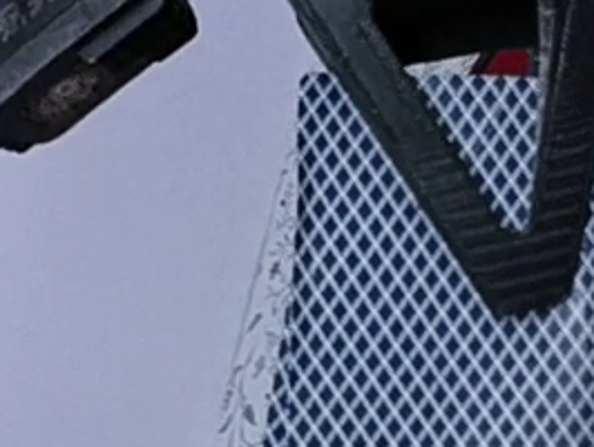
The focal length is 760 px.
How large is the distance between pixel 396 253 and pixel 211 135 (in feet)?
2.244

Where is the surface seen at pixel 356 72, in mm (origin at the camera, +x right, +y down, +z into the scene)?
(10, -26, 130)

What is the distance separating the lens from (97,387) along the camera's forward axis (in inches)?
27.57

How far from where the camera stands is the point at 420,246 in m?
0.136

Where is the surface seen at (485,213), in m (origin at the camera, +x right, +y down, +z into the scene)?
(0.034, -0.002, 0.133)

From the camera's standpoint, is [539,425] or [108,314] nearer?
[539,425]

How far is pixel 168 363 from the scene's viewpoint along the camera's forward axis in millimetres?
741

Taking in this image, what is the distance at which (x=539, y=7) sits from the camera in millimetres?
136

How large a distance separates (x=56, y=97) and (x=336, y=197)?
6.4cm

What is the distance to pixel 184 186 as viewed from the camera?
78.1 cm

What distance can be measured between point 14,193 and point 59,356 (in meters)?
0.157

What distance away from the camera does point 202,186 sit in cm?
79.2

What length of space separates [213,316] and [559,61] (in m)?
0.672

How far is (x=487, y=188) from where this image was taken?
5.37 inches

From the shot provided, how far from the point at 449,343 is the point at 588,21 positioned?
63 mm

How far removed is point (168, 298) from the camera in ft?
2.471

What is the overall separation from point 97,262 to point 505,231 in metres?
0.632

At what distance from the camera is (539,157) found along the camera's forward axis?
0.133 meters

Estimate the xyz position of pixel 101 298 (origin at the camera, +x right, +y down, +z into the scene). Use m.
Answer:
(-0.188, 0.073, 0.717)
